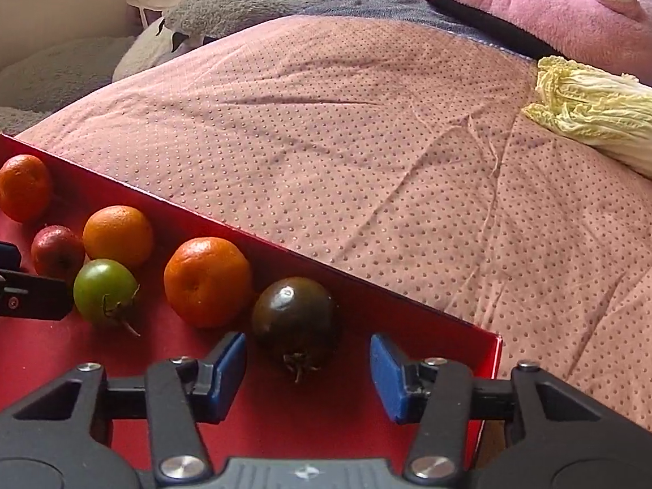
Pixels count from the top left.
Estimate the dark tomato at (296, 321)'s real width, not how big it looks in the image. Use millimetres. 36
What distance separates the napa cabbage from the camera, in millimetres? 260
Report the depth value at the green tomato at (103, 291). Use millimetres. 164
